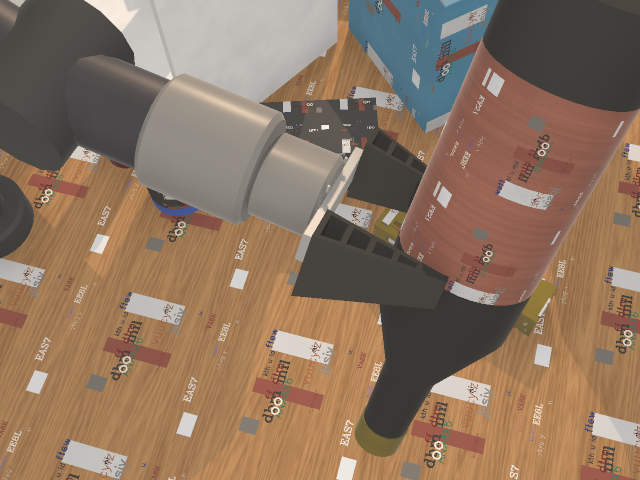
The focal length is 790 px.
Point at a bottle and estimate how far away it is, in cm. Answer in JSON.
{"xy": [505, 188], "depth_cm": 35.0}
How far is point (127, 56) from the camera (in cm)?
43.9
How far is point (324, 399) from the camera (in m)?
0.74
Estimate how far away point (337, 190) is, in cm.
41.6
